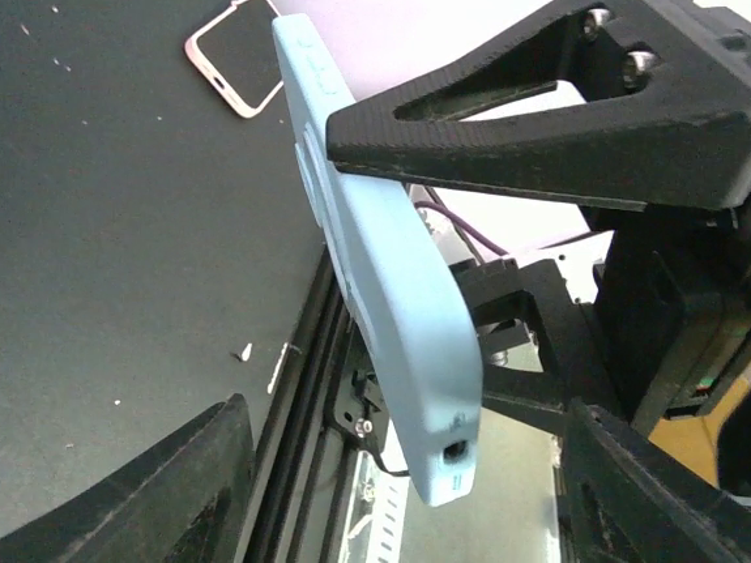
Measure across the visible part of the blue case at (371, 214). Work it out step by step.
True size ≈ 12.8 cm
Opposite edges: (297, 14), (472, 482)
Size in the image = √((472 - 297)² + (482 - 14)²) = 500 px
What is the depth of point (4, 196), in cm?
25.3
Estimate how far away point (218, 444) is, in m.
0.083
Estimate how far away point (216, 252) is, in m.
0.359
